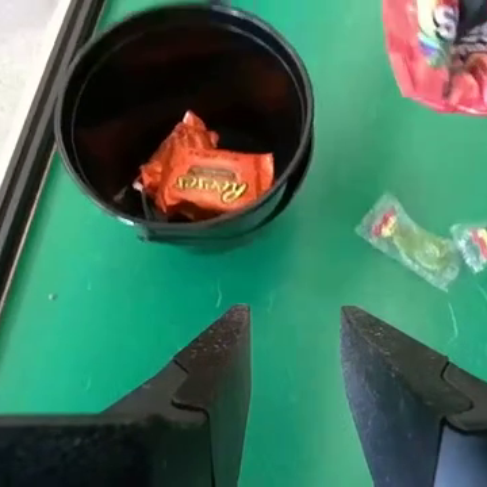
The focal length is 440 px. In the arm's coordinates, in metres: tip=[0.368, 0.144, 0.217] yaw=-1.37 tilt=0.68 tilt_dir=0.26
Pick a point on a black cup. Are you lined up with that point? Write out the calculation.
Black cup: at (196, 58)
Where the gripper would land if lowered straight down: (286, 373)
Offset right in the image ≈ -0.057 m
Offset up in the image ≈ 0.206 m
Image right, in the arm's axes = (cos(yaw), sin(yaw)) = (cos(-1.37), sin(-1.37)) = (0.199, -0.980)
Image up, in the arm's axes = (-sin(yaw), cos(yaw)) = (0.980, 0.199)
Move = offset right * image right + offset up * image up = -0.057 * (0.199, -0.980) + 0.206 * (0.980, 0.199) = (0.191, 0.097) m
Goal = tip + move = (0.368, 0.144) + (0.191, 0.097) = (0.559, 0.241) m
Distance to move = sqrt(0.191^2 + 0.097^2) = 0.214 m
Lined up (within 0.02 m)? 0.214 >= 0.02, so no
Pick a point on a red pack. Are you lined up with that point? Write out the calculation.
Red pack: at (471, 75)
Where the gripper would land if lowered straight down: (286, 373)
Offset right in the image ≈ 0.090 m
Offset up in the image ≈ 0.127 m
Image right, in the arm's axes = (cos(yaw), sin(yaw)) = (cos(-1.37), sin(-1.37)) = (0.199, -0.980)
Image up, in the arm's axes = (-sin(yaw), cos(yaw)) = (0.980, 0.199)
Move = offset right * image right + offset up * image up = 0.090 * (0.199, -0.980) + 0.127 * (0.980, 0.199) = (0.142, -0.063) m
Goal = tip + move = (0.368, 0.144) + (0.142, -0.063) = (0.510, 0.081) m
Distance to move = sqrt(0.142^2 + (-0.063)^2) = 0.155 m
Lined up (within 0.02 m)? 0.155 >= 0.02, so no
